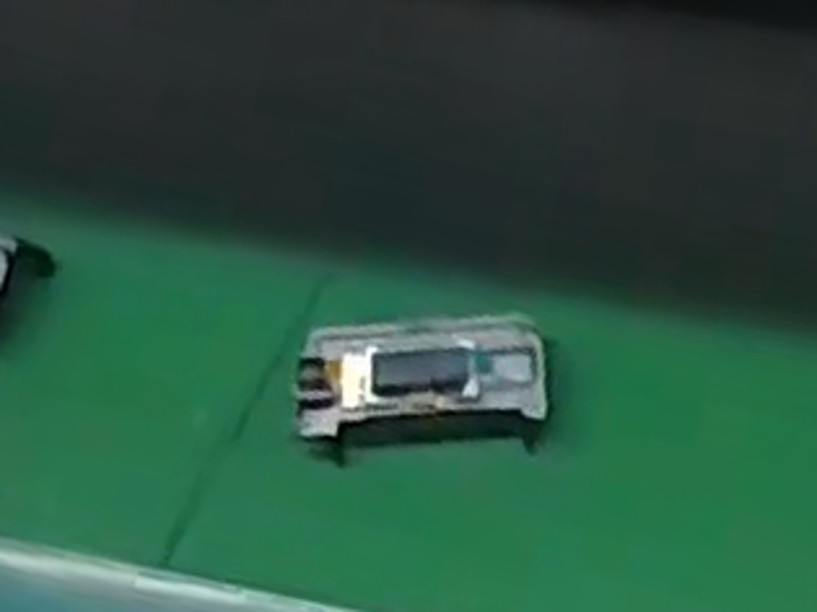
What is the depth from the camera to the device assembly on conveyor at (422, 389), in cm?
50.6
